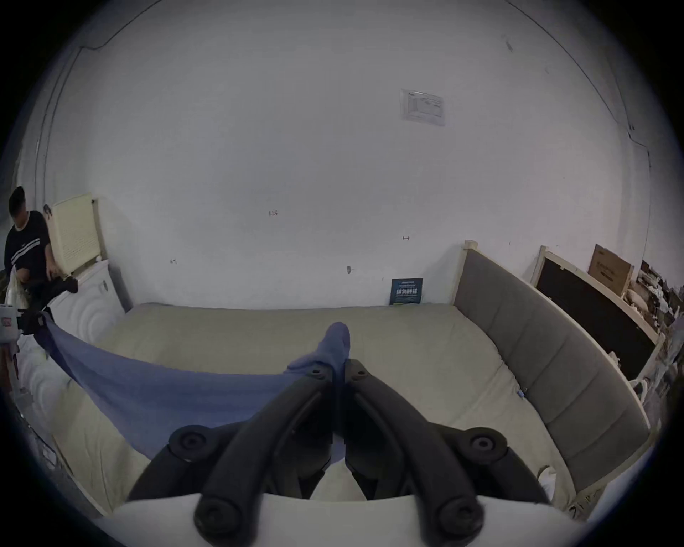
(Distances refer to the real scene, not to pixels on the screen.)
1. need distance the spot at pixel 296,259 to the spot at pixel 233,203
It's about 39.2 cm.
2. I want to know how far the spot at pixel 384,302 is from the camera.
The camera is 105.0 cm from the spot at pixel 384,302.
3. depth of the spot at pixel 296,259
Roughly 92.1 cm from the viewpoint.
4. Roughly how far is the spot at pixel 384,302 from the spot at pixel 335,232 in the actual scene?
Around 45.4 cm, point to point.
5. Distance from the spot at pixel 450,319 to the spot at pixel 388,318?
Close to 30.2 cm.
